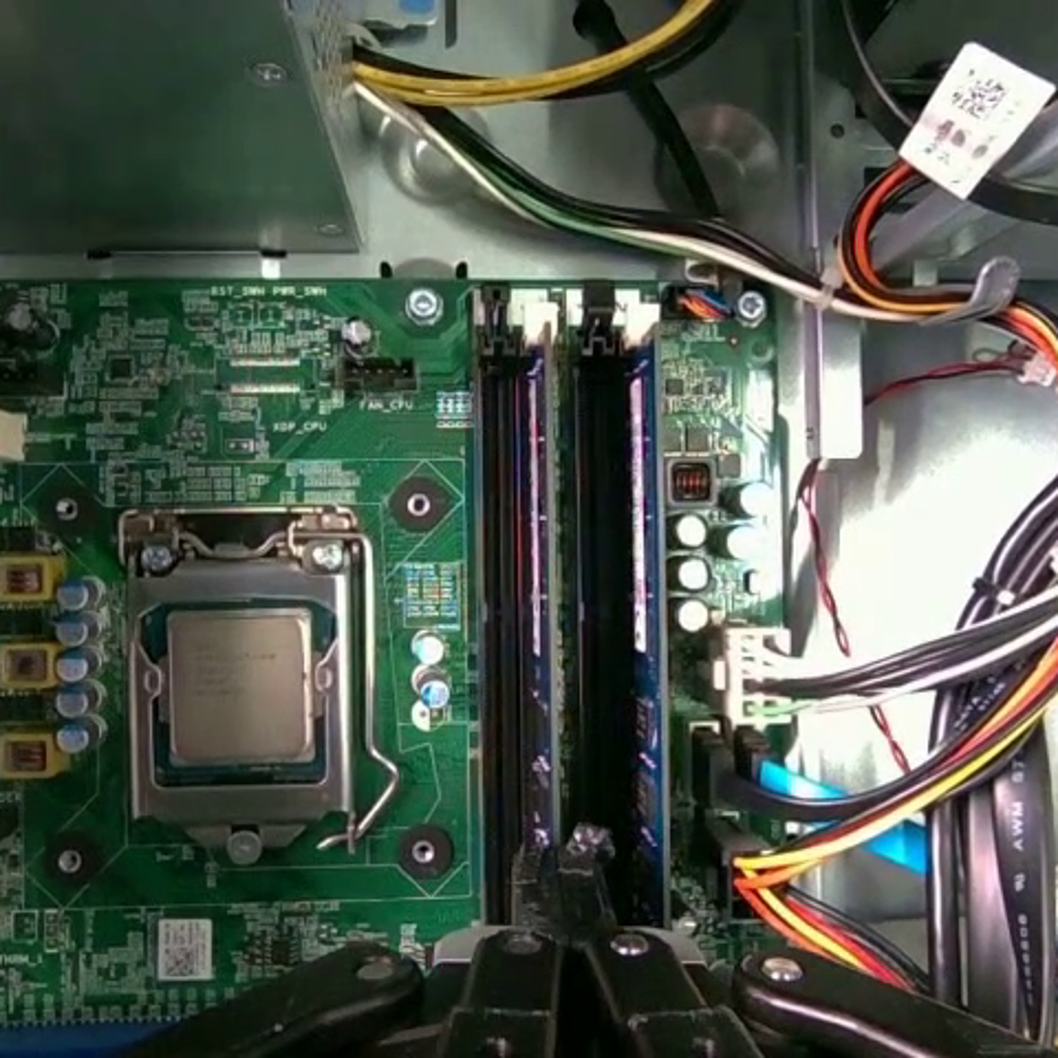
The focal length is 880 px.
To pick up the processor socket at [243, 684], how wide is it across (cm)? Roughly 3.0 centimeters.
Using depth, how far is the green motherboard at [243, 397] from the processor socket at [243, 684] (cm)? It's about 6.1 centimeters.
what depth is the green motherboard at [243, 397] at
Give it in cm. Close to 18.9 centimeters.
